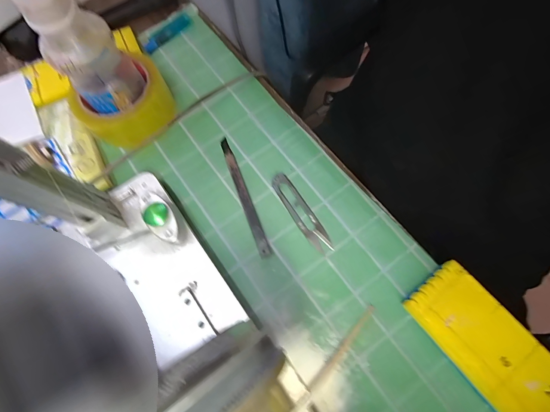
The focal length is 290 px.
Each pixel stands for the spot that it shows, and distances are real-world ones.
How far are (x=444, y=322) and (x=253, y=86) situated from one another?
33.9cm

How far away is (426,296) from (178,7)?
483 millimetres

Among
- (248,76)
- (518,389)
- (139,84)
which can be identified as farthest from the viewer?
(248,76)

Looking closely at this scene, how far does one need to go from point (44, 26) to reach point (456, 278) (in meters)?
0.412

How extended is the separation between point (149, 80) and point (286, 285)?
10.66 inches

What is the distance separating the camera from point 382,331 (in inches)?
11.04

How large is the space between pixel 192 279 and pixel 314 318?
127mm

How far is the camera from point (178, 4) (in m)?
0.416

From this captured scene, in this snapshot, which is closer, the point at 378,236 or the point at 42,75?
the point at 378,236

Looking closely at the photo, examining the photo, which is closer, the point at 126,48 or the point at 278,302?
the point at 278,302

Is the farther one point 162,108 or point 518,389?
point 162,108

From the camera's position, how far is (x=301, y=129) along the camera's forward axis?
1.162ft

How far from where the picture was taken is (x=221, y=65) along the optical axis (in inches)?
15.09

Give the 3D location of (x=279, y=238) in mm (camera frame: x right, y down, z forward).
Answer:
(5, 36, 314)

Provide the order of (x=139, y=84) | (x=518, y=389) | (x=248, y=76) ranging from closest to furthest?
(x=518, y=389) < (x=139, y=84) < (x=248, y=76)

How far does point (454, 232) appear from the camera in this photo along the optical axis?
0.386m

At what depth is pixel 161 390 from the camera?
0.351 feet

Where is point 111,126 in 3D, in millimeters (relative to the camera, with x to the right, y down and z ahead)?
(-180, -88, 322)

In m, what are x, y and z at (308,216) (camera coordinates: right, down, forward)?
(0.037, 0.011, 0.319)

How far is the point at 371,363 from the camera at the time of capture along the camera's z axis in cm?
27.3

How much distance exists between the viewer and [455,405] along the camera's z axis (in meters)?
0.259

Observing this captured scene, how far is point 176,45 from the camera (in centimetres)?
39.7

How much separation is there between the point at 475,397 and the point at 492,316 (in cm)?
7.8
